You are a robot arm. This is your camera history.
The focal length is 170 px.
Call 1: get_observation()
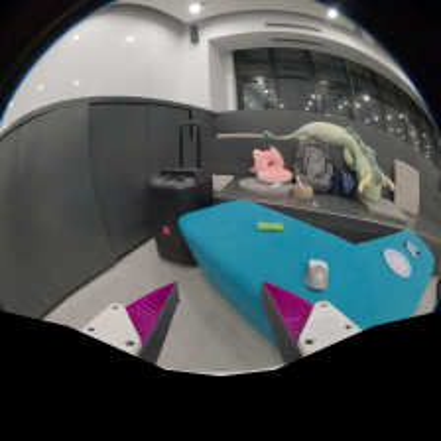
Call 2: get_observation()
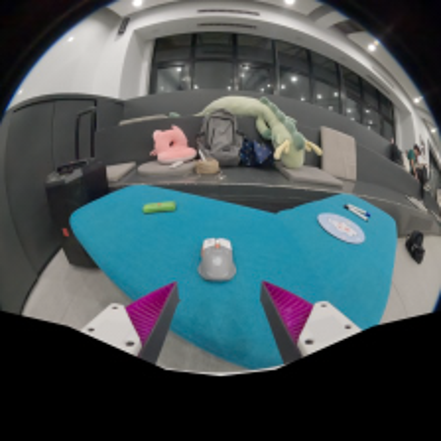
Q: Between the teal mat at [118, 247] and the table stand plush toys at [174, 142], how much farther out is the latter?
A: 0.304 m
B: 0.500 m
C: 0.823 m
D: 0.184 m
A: C: 0.823 m
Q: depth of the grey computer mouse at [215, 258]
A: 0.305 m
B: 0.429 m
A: A: 0.305 m
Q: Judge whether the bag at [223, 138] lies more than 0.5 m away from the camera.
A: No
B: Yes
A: B: Yes
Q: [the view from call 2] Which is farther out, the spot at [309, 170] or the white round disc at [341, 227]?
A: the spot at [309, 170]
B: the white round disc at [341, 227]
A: A: the spot at [309, 170]
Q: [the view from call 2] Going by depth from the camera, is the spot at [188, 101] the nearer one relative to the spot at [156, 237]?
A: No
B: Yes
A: A: No
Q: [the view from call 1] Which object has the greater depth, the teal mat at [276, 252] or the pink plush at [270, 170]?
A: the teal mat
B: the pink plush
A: B: the pink plush
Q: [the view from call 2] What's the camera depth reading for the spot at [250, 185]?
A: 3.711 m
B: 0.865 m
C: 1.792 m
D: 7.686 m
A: B: 0.865 m
